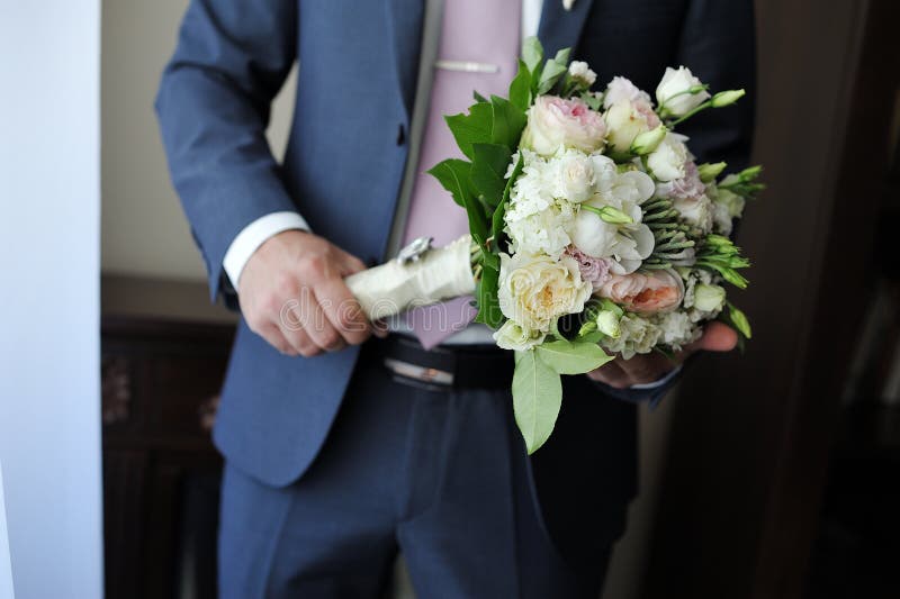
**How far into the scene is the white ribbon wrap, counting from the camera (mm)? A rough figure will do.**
1002 millimeters

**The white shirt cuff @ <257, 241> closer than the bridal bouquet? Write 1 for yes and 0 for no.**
0

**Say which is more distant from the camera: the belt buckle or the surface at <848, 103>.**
the surface at <848, 103>

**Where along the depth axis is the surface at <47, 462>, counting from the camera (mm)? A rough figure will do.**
982 millimeters

